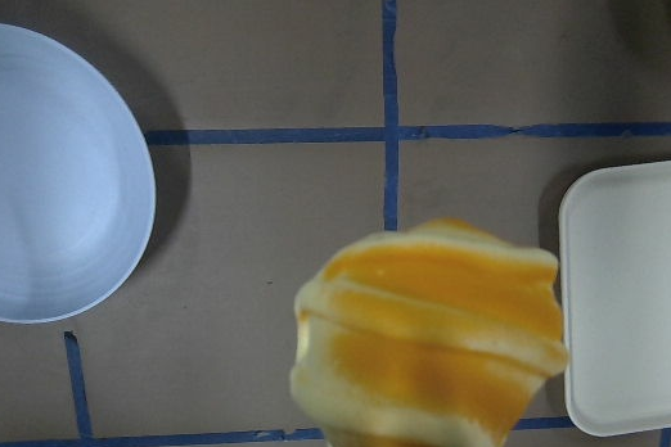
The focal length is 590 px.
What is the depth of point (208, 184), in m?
0.434
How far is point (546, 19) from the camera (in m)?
0.422
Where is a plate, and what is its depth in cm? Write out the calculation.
Location: (50, 181)
Edge pixels: (49, 39), (49, 320)
Apparent size = 320 − 39 = 281 px
True size ≈ 19.2 cm
Distance from the camera = focal length × true size ÷ apparent size = 590 × 19.2 ÷ 281 = 40.3 cm
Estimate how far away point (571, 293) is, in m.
0.471
